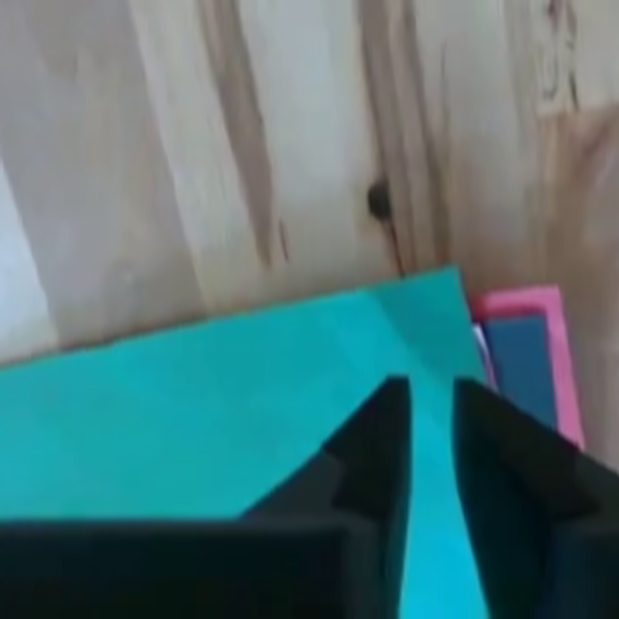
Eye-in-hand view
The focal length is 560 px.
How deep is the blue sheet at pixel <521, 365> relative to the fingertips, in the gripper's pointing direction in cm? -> 2.4 cm
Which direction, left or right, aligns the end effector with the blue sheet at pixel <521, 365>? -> Right
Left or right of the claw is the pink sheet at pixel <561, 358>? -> Right
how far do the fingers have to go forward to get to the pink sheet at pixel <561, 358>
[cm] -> 2.5 cm
